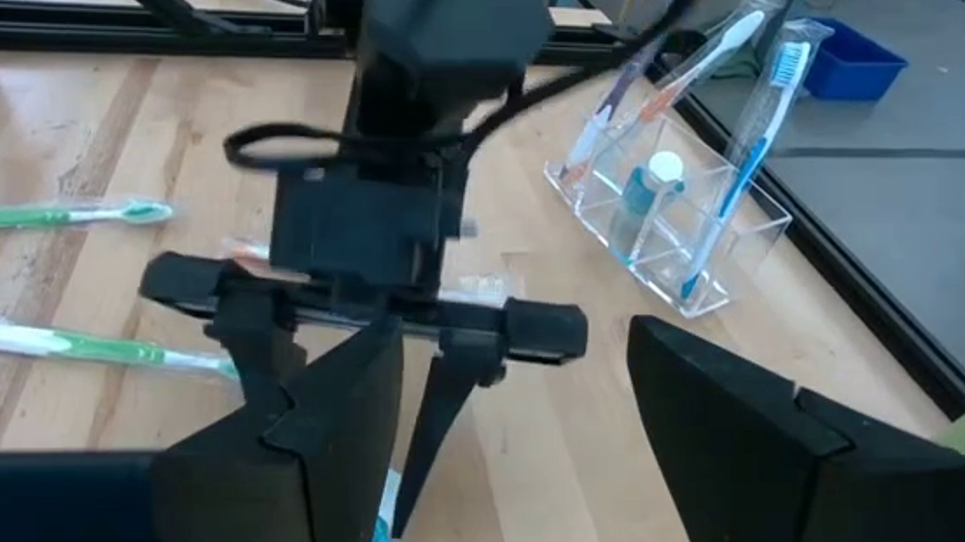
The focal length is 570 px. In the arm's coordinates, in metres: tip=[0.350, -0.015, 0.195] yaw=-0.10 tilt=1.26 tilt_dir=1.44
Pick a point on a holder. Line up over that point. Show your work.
Holder: at (679, 222)
Going straight down, the gripper lands: below the image
Offset right in the image ≈ 0.159 m
Offset up in the image ≈ 0.251 m
Image right, in the arm's axes = (cos(yaw), sin(yaw)) = (cos(-0.10), sin(-0.10)) = (0.995, -0.100)
Image up, in the arm's axes = (-sin(yaw), cos(yaw)) = (0.100, 0.995)
Move = offset right * image right + offset up * image up = 0.159 * (0.995, -0.100) + 0.251 * (0.100, 0.995) = (0.183, 0.234) m
Goal = tip + move = (0.350, -0.015) + (0.183, 0.234) = (0.533, 0.219) m
Length of the move = sqrt(0.183^2 + 0.234^2) = 0.297 m
Lined up before moving (within 0.02 m)? 0.297 >= 0.02, so no
